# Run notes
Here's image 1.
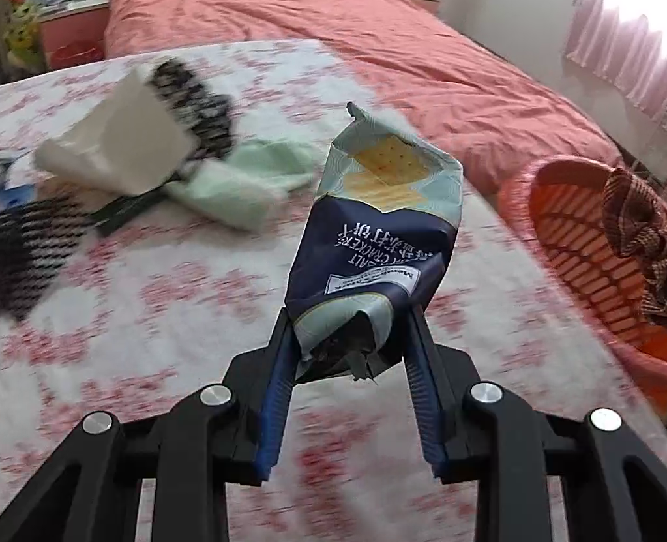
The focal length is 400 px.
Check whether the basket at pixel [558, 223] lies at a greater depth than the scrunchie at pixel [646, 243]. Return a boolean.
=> true
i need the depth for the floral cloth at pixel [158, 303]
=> about 20.0 cm
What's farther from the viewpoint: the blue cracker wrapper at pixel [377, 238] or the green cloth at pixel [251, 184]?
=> the green cloth
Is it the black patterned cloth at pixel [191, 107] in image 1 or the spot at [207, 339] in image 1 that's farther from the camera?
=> the black patterned cloth at pixel [191, 107] in image 1
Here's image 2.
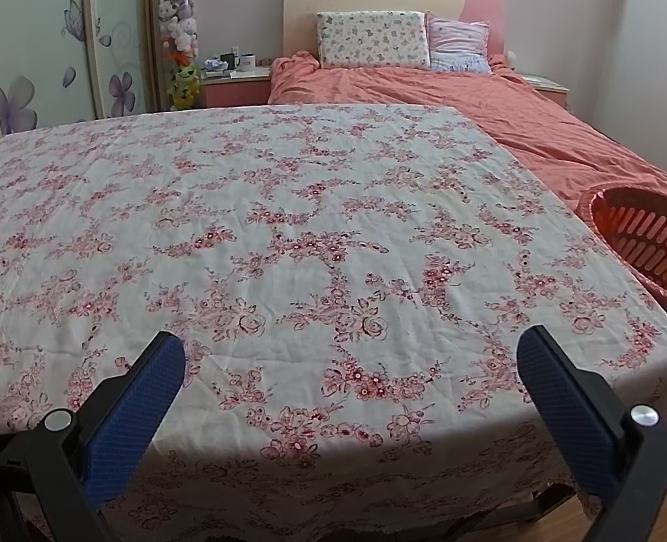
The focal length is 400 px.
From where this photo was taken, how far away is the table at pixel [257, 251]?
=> about 31.8 cm
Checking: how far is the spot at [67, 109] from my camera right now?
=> about 135.8 cm
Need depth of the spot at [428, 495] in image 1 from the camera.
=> about 15.6 cm
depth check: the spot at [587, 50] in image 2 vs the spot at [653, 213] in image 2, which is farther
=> the spot at [587, 50] in image 2
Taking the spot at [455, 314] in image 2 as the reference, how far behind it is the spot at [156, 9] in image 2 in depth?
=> about 172.3 cm
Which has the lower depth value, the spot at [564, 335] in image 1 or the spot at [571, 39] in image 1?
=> the spot at [564, 335] in image 1
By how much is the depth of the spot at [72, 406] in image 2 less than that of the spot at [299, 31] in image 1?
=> 104.9 cm
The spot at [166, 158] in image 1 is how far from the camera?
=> about 22.5 cm
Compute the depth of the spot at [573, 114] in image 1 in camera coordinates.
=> about 108.2 cm
